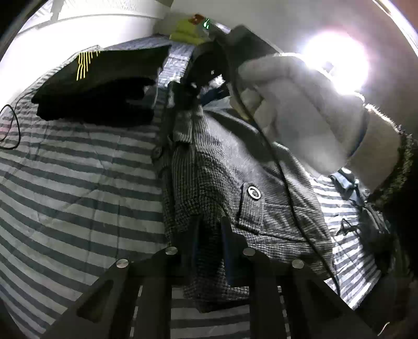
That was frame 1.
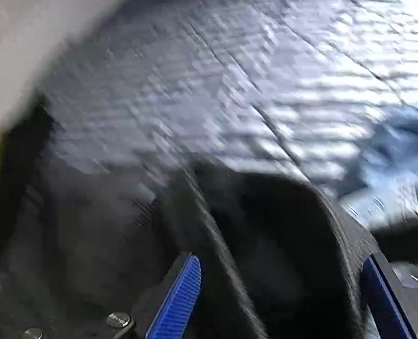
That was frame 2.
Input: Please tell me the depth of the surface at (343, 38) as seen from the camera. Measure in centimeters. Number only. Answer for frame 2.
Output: 30.8
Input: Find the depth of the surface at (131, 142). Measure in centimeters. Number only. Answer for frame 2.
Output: 37.6
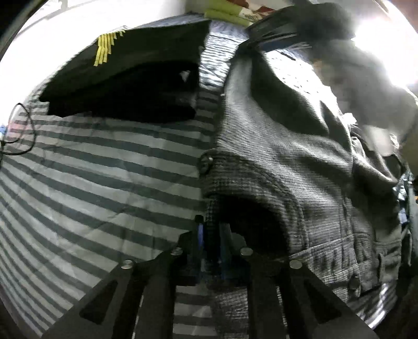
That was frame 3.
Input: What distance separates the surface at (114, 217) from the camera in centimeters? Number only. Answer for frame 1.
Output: 13.4
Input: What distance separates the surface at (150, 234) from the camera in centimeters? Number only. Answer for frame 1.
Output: 13.8
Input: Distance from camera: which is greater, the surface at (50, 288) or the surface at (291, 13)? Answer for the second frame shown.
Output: surface at (291, 13)
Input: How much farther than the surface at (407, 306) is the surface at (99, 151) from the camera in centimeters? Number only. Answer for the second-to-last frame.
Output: 34.0
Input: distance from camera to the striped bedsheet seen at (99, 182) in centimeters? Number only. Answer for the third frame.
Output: 13.4
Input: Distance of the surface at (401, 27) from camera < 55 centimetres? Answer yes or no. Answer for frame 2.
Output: yes
